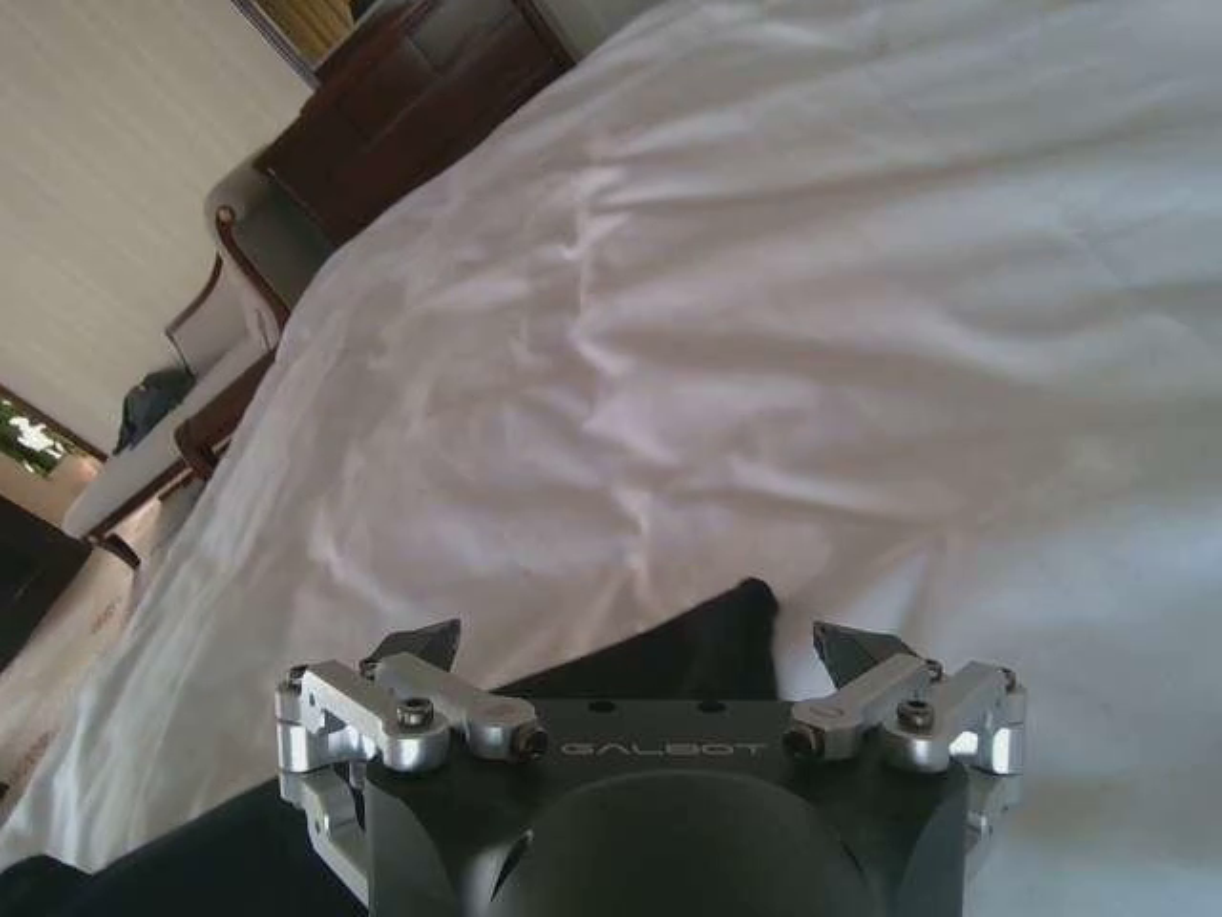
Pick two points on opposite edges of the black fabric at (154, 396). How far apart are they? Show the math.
Physical size ≈ 41.2 cm
Edge pixels: (120, 429), (184, 369)
Apparent size = √((184 - 120)² + (429 - 369)²) = 88 px
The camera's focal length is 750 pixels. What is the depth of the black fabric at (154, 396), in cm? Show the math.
Distance from the camera = focal length × physical size / apparent size = 750 × 41.2 / 88 = 351.1 cm
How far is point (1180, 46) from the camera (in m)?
0.332
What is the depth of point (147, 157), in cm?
317.8
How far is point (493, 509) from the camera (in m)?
0.475
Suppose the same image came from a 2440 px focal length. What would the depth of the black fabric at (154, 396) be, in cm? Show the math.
Distance from the camera = focal length × physical size / apparent size = 2440 × 41.2 / 88 = 1142.4 cm
